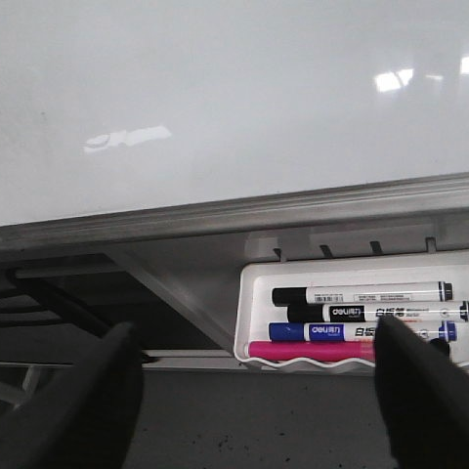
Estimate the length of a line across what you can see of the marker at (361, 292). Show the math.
Actual span: about 14.4 cm
Edge pixels: (272, 295), (451, 291)
Apparent span = sqrt((451 - 272)^2 + (295 - 291)^2) = 179 px
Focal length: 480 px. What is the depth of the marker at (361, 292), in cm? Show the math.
Distance = focal length * actual span / apparent span = 480 * 14.4 / 179 = 38.6 cm
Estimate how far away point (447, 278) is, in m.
0.371
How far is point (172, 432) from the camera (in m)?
1.154
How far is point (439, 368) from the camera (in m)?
0.086
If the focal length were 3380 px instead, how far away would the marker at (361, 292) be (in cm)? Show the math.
Distance = focal length * actual span / apparent span = 3380 * 14.4 / 179 = 271.9 cm
